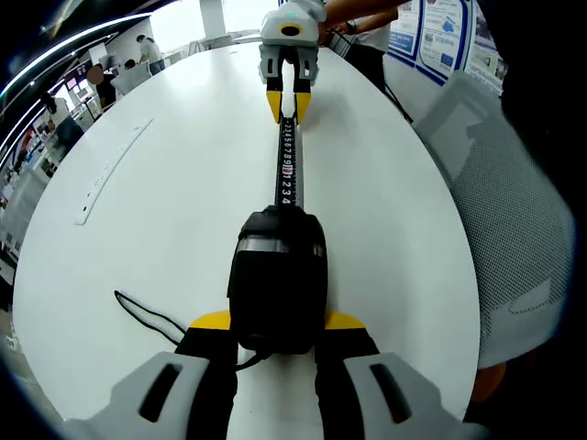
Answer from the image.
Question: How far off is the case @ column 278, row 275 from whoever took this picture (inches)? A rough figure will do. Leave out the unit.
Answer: 3

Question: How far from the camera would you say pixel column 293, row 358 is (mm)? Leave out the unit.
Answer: 124

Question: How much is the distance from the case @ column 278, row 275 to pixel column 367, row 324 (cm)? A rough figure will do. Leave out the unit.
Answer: 11

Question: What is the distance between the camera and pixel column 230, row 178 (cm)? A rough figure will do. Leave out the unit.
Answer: 22

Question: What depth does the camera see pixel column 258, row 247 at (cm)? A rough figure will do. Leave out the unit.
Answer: 8

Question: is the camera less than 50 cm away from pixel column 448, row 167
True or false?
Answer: true

